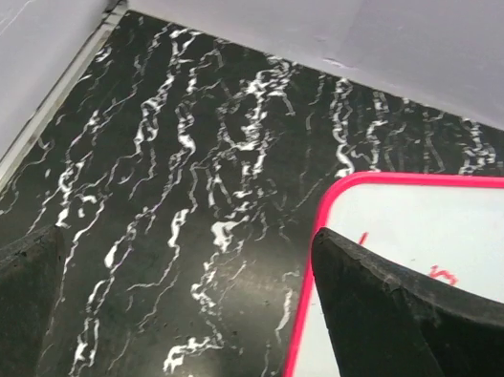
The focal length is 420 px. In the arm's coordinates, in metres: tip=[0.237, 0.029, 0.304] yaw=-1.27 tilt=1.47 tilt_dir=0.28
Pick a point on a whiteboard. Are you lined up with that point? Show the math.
Whiteboard: at (503, 236)
Spot straight below the gripper: (143, 375)
Offset right in the picture ≈ 0.229 m
Offset up in the picture ≈ 0.058 m
Picture right, in the arm's axes = (cos(yaw), sin(yaw)) = (cos(-1.27), sin(-1.27)) = (0.296, -0.955)
Picture up, in the arm's axes = (-sin(yaw), cos(yaw)) = (0.955, 0.296)
Move = offset right × picture right + offset up × picture up = 0.229 × (0.296, -0.955) + 0.058 × (0.955, 0.296) = (0.123, -0.202) m
New position = tip + move = (0.237, 0.029) + (0.123, -0.202) = (0.360, -0.173) m
Distance to move = √(0.123² + (-0.202)²) = 0.237 m
Lined up (within 0.02 m)? 0.237 ≥ 0.02, so no
